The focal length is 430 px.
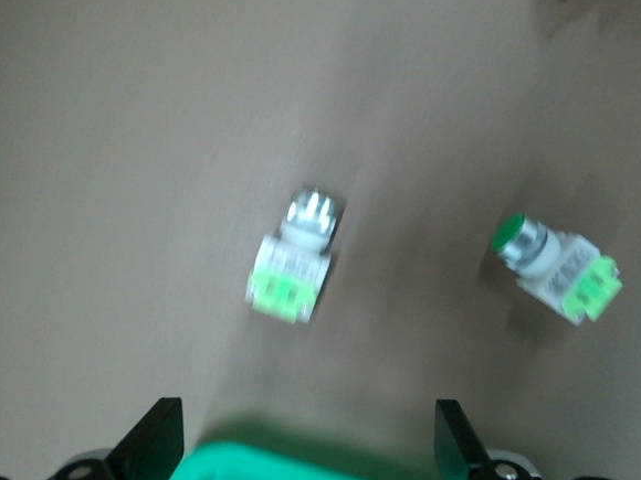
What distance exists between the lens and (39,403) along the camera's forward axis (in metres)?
0.266

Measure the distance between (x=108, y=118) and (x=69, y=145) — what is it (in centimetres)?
2.8

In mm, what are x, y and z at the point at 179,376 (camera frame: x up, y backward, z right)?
(-83, -260, -85)

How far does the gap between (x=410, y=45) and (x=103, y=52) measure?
170 millimetres

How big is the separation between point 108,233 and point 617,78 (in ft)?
0.992

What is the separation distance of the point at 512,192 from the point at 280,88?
14.4 cm

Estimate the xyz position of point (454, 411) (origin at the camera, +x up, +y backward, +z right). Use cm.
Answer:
(-5.5, -13.5, 4.3)

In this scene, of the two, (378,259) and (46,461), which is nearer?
(378,259)

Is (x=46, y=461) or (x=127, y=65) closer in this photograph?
(x=127, y=65)

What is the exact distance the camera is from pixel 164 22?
23.8 centimetres

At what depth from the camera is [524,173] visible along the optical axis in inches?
9.47

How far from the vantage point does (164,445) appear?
13.4 centimetres

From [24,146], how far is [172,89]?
0.301ft

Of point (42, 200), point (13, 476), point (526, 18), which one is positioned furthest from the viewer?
point (13, 476)

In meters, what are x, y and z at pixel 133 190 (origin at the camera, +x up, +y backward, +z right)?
(0.028, -0.250, -0.107)

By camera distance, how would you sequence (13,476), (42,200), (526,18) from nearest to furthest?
(526,18)
(42,200)
(13,476)

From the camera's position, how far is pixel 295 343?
0.836 feet

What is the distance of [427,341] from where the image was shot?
0.828ft

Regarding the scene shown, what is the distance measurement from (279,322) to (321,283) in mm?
43

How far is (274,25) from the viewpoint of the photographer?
0.237 metres

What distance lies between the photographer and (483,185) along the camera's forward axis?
9.53 inches

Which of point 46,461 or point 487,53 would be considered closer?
point 487,53

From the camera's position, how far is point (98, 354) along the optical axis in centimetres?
26.1
